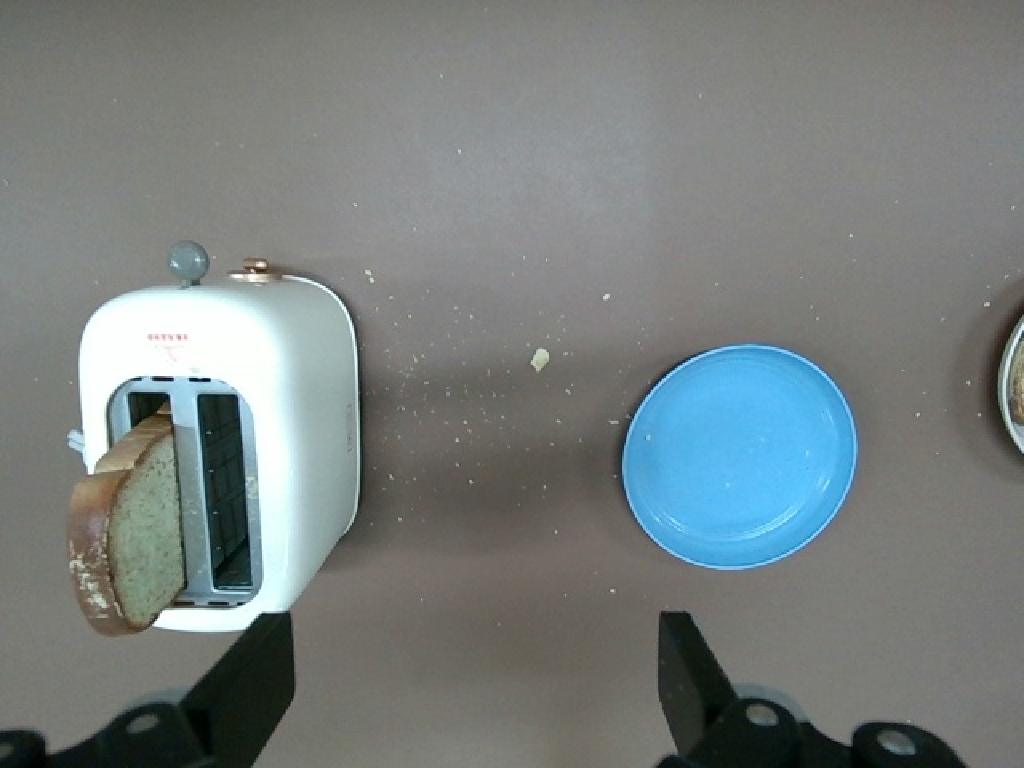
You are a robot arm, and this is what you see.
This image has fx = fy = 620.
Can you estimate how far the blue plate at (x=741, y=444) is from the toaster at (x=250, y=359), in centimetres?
39.7 centimetres
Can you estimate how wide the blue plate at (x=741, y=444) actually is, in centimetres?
19.5 centimetres
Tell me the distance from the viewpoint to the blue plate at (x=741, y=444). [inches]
21.1 inches
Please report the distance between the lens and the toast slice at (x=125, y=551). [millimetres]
326 millimetres
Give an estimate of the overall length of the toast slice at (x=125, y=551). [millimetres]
103 millimetres
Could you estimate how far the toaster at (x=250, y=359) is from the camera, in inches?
14.3 inches
